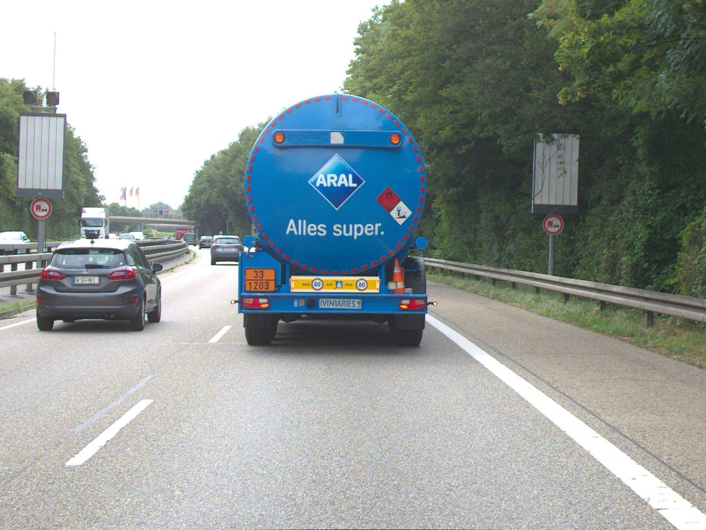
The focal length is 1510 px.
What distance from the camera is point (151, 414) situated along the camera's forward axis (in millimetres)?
13008

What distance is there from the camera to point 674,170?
36198mm

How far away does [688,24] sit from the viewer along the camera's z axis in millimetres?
22387

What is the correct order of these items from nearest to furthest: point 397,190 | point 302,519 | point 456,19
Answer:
point 302,519, point 397,190, point 456,19

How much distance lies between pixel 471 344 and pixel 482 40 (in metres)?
21.7

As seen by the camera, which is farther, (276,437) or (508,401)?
(508,401)

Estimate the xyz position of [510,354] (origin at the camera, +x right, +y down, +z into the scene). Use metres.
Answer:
(2.09, 1.18, 19.98)

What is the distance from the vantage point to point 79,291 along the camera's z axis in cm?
2277

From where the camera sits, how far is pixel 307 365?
18.1 metres

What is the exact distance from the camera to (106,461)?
10321 mm

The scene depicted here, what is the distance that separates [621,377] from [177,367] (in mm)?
5111

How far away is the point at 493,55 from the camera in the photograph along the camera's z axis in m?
41.2

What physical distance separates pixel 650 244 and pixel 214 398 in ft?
75.3

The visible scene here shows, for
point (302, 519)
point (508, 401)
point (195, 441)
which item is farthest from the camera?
point (508, 401)

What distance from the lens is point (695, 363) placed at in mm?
18990

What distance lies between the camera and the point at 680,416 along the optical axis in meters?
13.2

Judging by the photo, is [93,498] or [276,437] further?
[276,437]

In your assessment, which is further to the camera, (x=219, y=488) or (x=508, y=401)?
(x=508, y=401)

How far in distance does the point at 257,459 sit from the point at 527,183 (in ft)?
148

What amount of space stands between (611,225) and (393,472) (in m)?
31.8

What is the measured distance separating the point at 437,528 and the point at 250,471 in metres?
2.17

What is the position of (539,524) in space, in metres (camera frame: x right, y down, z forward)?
(1.01, 1.39, 8.16)

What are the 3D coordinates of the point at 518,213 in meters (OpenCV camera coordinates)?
(6.18, -1.92, 56.34)
